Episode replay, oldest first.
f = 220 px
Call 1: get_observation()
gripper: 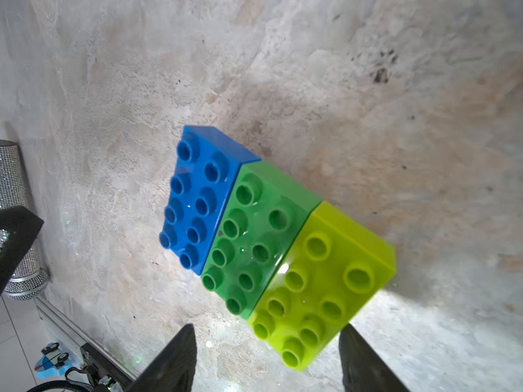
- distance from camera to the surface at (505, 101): 7.6 centimeters
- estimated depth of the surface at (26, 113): 29.7 centimeters
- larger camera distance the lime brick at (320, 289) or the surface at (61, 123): the surface at (61, 123)
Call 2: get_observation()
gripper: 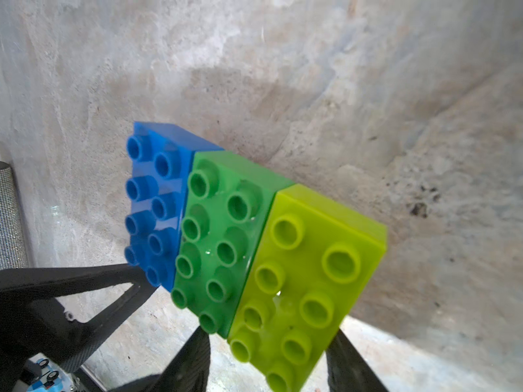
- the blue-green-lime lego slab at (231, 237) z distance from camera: 7.6 centimeters
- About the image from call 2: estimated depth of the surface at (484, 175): 7.1 centimeters
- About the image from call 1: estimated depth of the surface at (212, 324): 18.7 centimeters
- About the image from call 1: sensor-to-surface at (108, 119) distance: 20.3 centimeters
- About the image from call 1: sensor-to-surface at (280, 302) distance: 9.4 centimeters
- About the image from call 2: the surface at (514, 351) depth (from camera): 7.5 centimeters
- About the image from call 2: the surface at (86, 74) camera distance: 17.6 centimeters
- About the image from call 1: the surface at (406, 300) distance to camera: 10.3 centimeters
